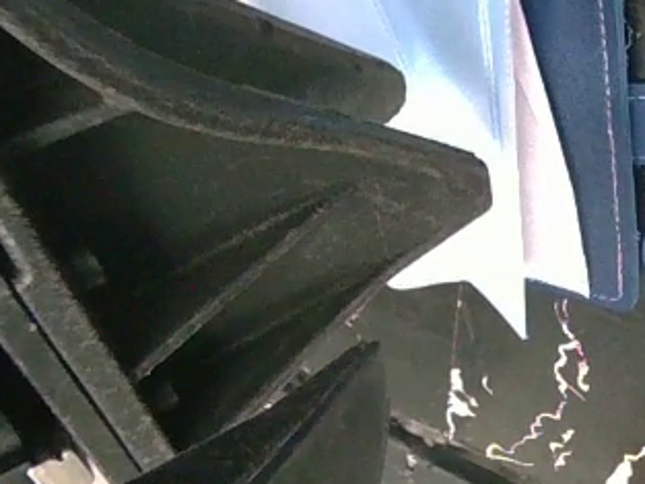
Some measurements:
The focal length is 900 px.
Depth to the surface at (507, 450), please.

32.4 cm

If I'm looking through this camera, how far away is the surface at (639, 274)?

22.8 cm

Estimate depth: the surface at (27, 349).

13.1 cm

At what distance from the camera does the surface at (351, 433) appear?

12.3 cm

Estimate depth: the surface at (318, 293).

17.1 cm

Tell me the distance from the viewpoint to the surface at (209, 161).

14.6 cm

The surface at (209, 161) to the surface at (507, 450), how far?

21.7 cm

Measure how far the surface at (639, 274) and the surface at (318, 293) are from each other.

10.2 cm

